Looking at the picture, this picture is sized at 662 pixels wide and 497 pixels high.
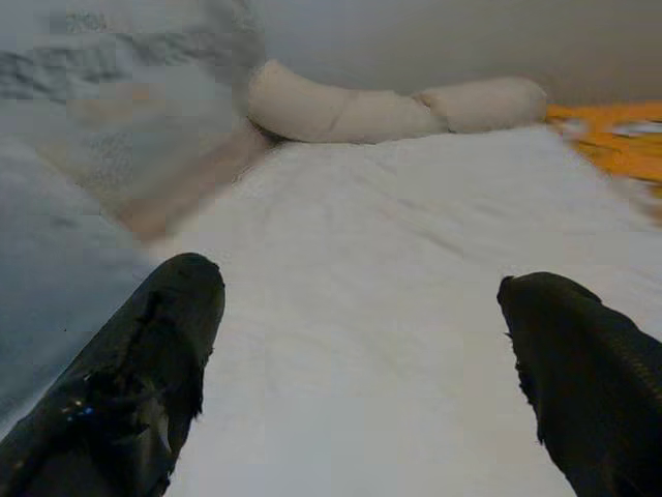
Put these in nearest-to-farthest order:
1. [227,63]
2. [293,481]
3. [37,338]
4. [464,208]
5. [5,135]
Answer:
1. [293,481]
2. [37,338]
3. [5,135]
4. [464,208]
5. [227,63]

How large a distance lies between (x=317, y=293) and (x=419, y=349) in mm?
149

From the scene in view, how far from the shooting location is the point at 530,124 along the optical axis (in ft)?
3.126

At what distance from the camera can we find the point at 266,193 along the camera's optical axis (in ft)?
2.662

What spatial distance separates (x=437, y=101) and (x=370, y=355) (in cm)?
80.1

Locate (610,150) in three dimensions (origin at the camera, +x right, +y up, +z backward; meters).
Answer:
(0.512, 0.177, -0.773)

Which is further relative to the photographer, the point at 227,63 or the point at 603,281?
the point at 227,63

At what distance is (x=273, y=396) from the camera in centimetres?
36.6

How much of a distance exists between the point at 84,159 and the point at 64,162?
30mm

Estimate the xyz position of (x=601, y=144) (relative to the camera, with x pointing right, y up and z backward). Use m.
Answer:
(0.511, 0.195, -0.798)

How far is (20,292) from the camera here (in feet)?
1.229

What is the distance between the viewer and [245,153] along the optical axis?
0.996 meters

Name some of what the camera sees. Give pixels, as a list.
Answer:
- cream bolster (393, 103)

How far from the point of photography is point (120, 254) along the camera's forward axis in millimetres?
469

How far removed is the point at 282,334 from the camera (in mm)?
437

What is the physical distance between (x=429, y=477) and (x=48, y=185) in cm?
45.5

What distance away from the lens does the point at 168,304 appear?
76mm

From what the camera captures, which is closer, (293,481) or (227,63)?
(293,481)
